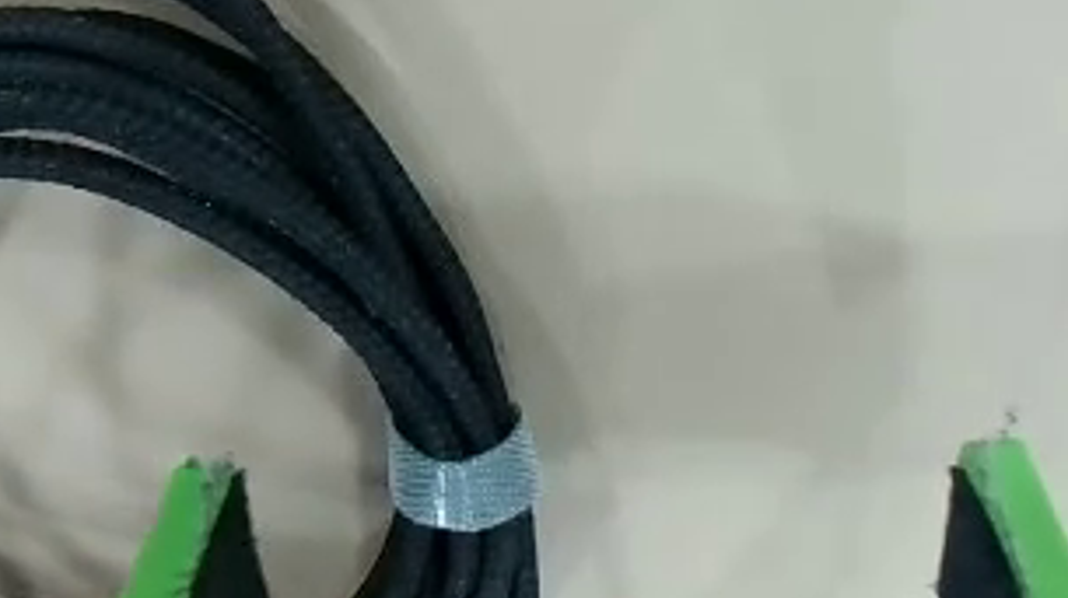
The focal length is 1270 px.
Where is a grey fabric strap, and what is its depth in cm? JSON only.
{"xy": [460, 498], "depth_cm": 14.5}
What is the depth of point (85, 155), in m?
0.135
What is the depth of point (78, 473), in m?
0.163
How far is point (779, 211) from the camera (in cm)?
15.4
